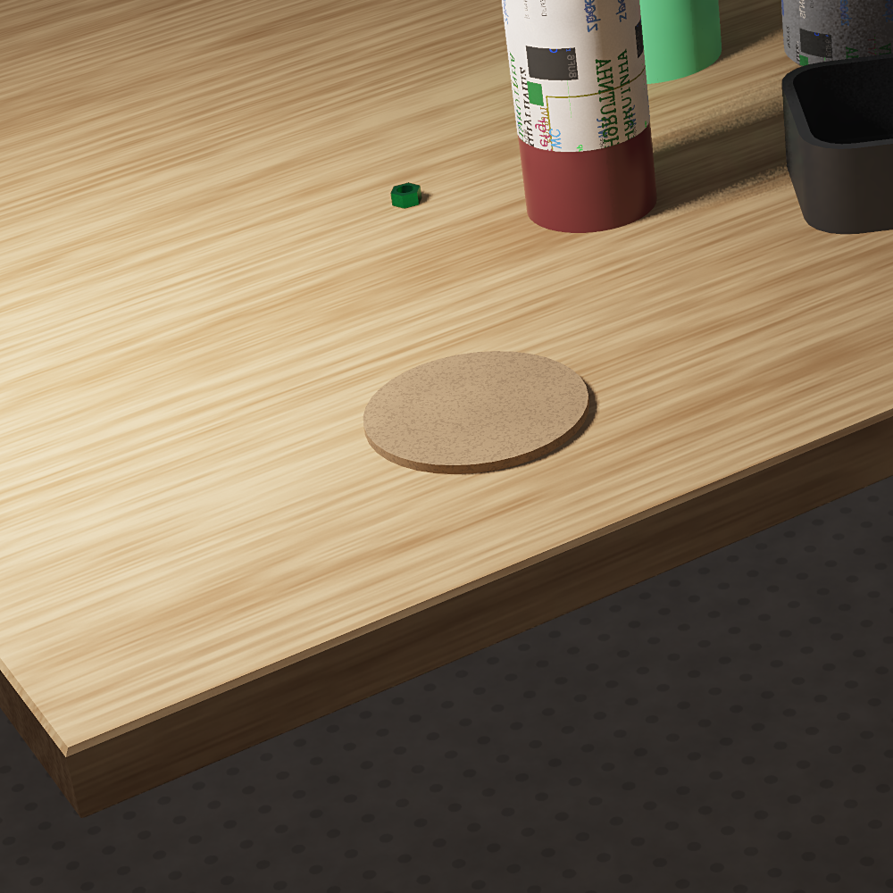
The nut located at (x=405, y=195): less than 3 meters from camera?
Yes.

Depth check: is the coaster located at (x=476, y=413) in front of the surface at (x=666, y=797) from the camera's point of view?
Yes.

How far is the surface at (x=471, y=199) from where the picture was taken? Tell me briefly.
Roughly 1.20 meters from the viewpoint.

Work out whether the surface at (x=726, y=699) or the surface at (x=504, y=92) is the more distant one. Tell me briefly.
the surface at (x=726, y=699)

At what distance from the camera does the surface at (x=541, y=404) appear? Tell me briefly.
It's about 1.02 meters away.

